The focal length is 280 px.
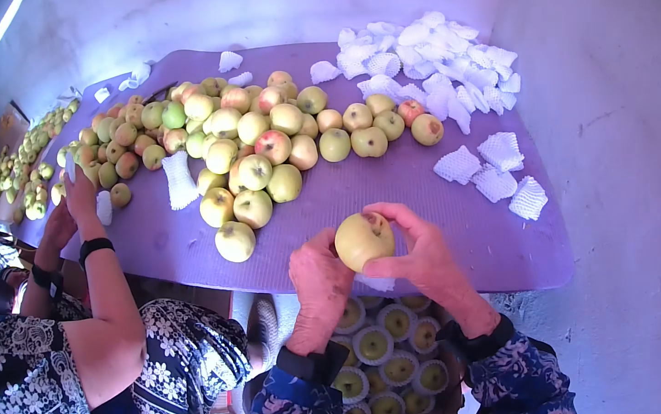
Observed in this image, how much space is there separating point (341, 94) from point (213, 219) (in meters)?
0.456

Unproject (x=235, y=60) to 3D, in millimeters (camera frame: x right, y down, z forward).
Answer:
(-317, -466, 782)

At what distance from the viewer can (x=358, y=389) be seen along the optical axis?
47.5 cm

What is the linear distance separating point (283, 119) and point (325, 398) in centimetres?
43.1

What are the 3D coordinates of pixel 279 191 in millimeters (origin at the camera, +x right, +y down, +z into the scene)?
(-85, -26, 465)

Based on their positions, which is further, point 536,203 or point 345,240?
point 536,203

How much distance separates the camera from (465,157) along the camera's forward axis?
0.485m

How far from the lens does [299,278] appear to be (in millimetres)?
312

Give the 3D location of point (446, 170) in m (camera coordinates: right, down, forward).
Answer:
(0.213, -0.069, 0.487)

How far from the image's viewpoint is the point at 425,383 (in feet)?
1.584

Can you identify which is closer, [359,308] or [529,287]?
[529,287]

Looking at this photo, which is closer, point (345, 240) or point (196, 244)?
point (345, 240)

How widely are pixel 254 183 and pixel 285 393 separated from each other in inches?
11.90

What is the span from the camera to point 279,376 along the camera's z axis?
0.265 m

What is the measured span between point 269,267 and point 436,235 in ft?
0.891

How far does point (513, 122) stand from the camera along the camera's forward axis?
0.593 meters

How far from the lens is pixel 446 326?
316 millimetres

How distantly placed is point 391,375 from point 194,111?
689 millimetres

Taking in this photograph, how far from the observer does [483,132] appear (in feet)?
1.842

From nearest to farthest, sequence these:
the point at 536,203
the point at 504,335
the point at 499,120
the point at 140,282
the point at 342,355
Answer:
the point at 504,335 → the point at 342,355 → the point at 536,203 → the point at 499,120 → the point at 140,282

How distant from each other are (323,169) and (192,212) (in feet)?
0.905

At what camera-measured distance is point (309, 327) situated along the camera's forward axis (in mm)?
286

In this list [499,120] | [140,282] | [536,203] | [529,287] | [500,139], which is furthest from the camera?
[140,282]
